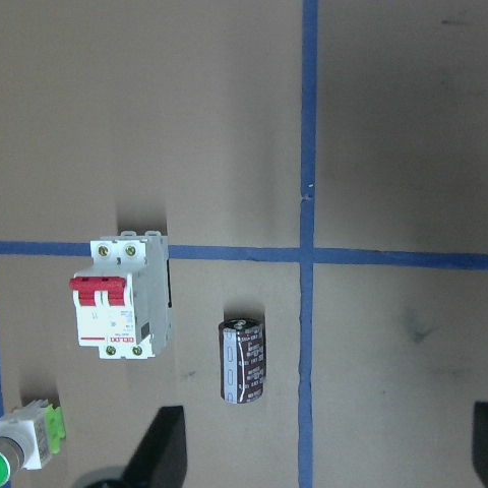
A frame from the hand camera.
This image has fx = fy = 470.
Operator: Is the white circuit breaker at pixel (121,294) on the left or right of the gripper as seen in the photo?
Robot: left
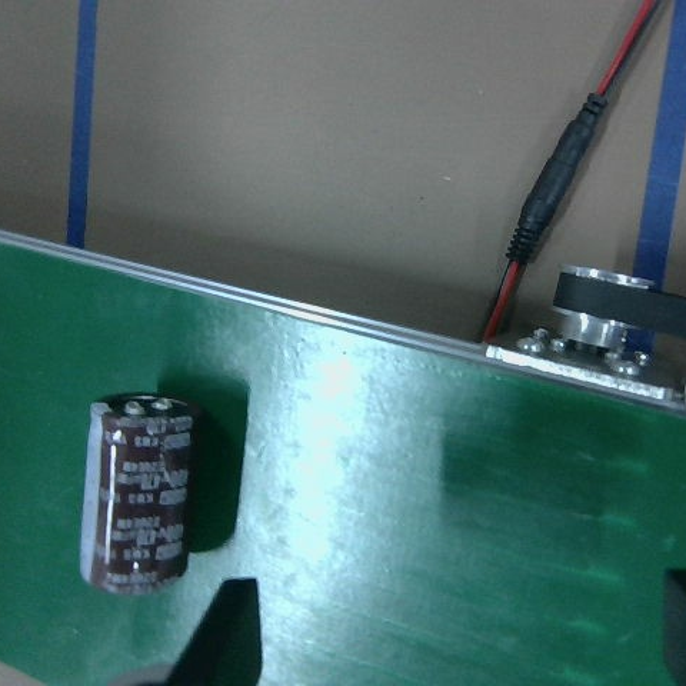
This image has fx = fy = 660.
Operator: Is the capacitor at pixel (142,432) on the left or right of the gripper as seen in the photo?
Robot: left
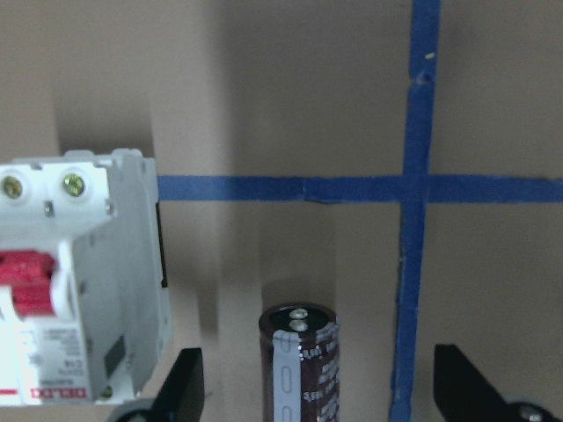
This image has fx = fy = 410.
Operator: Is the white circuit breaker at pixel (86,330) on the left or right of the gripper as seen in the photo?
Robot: left
